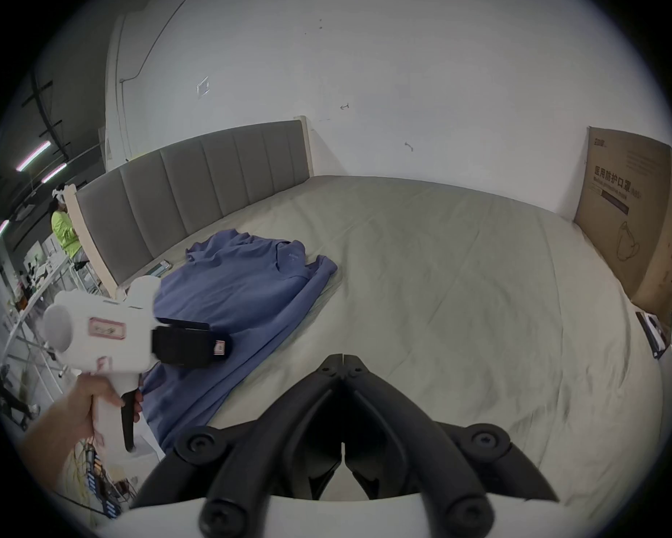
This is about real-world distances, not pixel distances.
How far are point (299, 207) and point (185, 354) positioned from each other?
58.8 centimetres

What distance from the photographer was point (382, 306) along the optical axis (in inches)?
11.38

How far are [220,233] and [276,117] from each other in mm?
1042

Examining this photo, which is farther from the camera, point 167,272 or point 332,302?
point 167,272

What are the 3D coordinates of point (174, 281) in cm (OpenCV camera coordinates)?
(-37.6, 2.7, 38.6)

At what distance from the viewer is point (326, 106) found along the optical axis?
2.963 ft

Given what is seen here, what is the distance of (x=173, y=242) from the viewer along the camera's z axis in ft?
1.931

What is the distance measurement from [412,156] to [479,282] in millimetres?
809

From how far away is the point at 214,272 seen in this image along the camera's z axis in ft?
1.343

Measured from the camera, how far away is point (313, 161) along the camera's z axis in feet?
3.759

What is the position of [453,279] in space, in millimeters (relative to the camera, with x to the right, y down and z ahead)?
(201, 17, 316)

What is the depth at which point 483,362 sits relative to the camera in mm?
191

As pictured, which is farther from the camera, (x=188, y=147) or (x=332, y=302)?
(x=188, y=147)

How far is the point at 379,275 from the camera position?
1.133 feet

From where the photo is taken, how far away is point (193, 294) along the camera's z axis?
0.349 meters

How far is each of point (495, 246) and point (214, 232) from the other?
80.7 centimetres

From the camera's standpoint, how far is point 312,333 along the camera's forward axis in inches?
10.38

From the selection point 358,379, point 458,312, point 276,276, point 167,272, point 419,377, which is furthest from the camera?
point 167,272

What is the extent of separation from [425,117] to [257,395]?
1.105 metres

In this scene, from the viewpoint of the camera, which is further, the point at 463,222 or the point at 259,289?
the point at 463,222

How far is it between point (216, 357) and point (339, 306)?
186 millimetres

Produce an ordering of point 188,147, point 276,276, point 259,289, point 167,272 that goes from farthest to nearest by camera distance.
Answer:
point 188,147 → point 167,272 → point 276,276 → point 259,289

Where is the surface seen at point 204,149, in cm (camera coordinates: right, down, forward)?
(-48.8, -44.2, 58.1)
